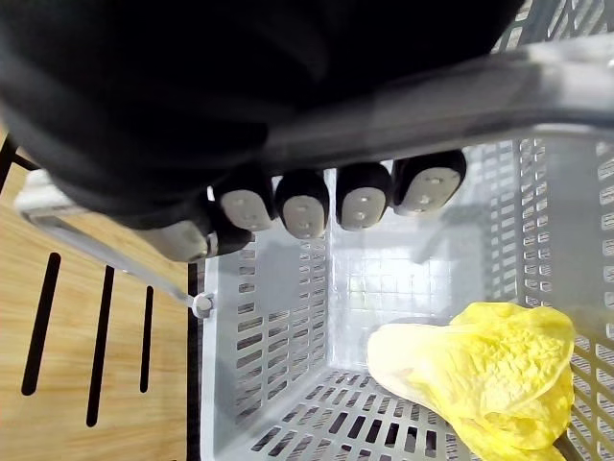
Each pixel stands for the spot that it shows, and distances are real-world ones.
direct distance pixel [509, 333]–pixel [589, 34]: 19.5 cm.
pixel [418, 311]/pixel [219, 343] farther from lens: Pixel [418, 311].
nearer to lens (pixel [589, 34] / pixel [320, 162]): Pixel [320, 162].
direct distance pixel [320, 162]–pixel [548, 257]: 25.1 cm.
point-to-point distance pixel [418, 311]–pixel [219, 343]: 23.4 cm.
